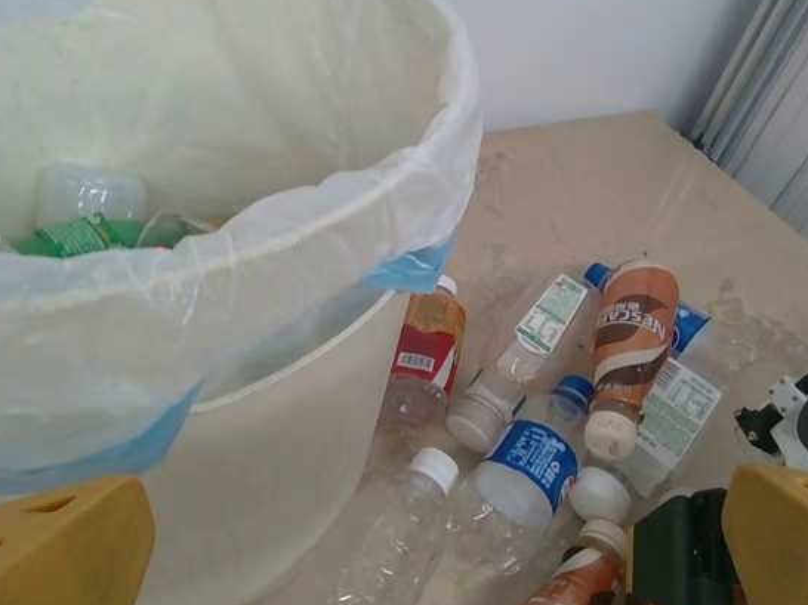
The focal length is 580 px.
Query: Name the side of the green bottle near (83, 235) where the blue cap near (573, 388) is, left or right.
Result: right
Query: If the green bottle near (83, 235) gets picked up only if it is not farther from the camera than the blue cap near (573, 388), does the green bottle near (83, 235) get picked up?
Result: yes
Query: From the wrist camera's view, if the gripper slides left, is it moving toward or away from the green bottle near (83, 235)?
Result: toward
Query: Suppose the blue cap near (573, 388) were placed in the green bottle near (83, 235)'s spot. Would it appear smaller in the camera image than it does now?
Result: no
